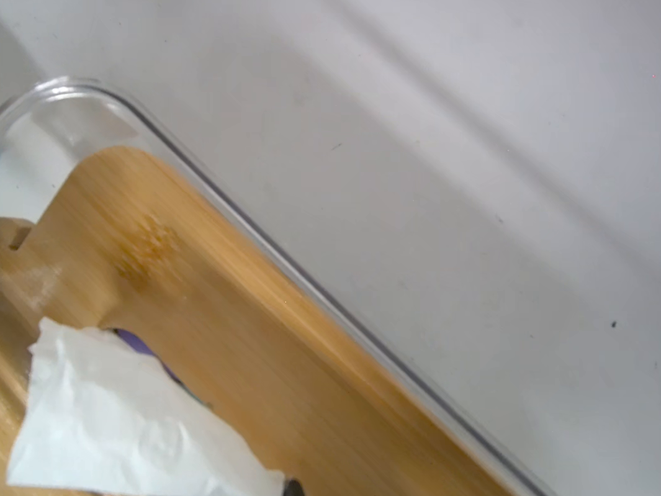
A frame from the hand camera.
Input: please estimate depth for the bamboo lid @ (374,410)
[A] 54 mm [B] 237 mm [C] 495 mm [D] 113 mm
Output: [D]
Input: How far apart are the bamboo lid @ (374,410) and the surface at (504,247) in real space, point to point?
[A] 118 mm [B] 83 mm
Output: [A]
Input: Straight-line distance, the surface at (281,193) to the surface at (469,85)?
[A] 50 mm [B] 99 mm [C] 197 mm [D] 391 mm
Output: [B]
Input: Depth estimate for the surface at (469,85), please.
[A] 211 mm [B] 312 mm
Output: [A]
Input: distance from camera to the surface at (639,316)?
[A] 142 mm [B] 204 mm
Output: [B]
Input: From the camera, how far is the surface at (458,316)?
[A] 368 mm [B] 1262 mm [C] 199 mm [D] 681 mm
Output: [C]
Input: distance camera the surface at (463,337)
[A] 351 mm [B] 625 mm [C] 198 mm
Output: [C]
